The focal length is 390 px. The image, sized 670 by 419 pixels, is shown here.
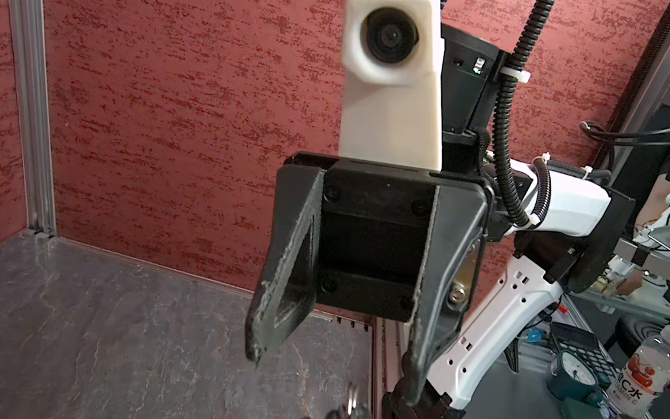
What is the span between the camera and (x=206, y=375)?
60.4cm

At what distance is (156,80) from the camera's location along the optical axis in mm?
703

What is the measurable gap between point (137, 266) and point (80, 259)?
99 mm

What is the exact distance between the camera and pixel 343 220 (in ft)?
0.603

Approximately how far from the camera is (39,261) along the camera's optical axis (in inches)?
28.25

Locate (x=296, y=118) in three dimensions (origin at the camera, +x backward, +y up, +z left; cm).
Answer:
(-70.4, 15.4, 6.8)

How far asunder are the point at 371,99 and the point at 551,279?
37.6cm

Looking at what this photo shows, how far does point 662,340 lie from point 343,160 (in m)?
0.801

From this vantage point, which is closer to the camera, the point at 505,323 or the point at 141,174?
the point at 505,323

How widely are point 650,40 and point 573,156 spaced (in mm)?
197

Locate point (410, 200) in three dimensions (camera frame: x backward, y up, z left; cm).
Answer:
(-17.1, 0.4, -3.4)

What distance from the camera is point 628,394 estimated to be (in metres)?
0.704

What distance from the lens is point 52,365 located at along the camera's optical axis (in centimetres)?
55.8

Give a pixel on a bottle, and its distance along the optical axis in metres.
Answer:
(647, 368), 0.684 metres

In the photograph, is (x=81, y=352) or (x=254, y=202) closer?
(x=81, y=352)

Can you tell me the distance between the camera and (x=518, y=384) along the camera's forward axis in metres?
0.751

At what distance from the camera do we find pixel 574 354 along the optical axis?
0.789 meters

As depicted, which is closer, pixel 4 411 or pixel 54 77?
pixel 4 411
